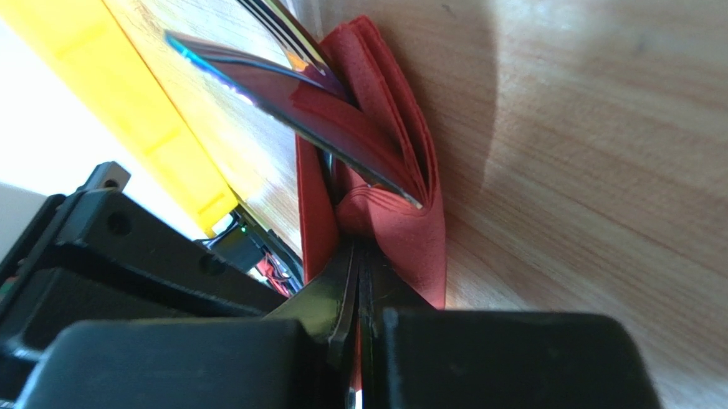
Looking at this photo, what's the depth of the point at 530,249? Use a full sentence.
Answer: From the viewpoint of this photo, the point at 530,249 is 3.0 in away.
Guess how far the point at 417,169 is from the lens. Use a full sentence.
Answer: The z-distance from the camera to the point at 417,169 is 3.3 in.
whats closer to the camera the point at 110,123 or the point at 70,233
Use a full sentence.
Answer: When the point at 110,123 and the point at 70,233 are compared by distance to the camera, the closer is the point at 70,233.
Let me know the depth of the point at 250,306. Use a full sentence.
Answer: In camera coordinates, the point at 250,306 has a depth of 5.6 in.
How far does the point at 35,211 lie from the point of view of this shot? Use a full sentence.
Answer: The depth of the point at 35,211 is 5.0 in.
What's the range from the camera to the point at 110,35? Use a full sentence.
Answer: From where the picture was taken, the point at 110,35 is about 12.4 in away.
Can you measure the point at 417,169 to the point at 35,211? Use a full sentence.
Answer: The distance separating the point at 417,169 and the point at 35,211 is roughly 4.9 in.
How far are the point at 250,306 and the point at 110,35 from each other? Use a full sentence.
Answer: From the point at 250,306 to the point at 110,35 it is 11.5 in.
